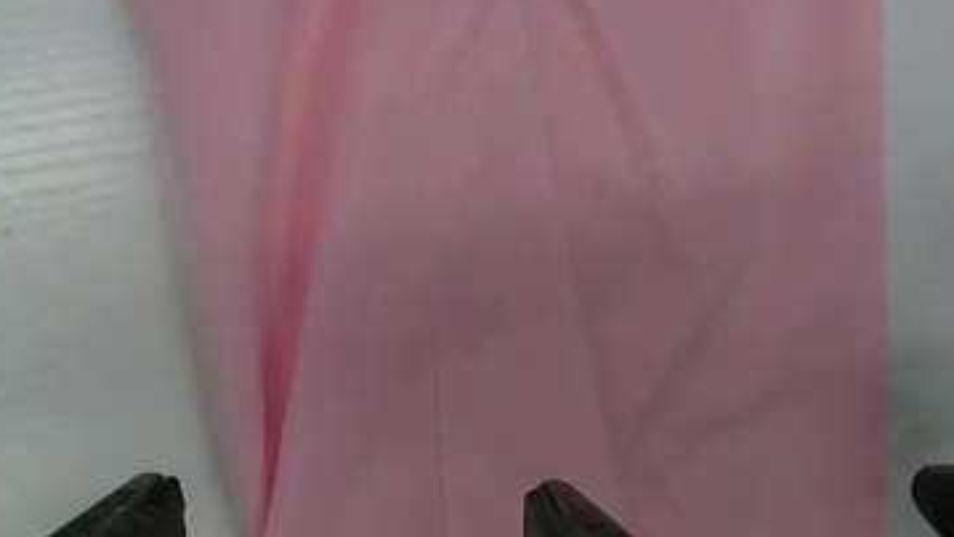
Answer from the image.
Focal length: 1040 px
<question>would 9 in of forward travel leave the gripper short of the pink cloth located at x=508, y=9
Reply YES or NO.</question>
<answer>NO</answer>
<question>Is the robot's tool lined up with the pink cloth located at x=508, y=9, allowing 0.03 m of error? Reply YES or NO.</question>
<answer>NO</answer>
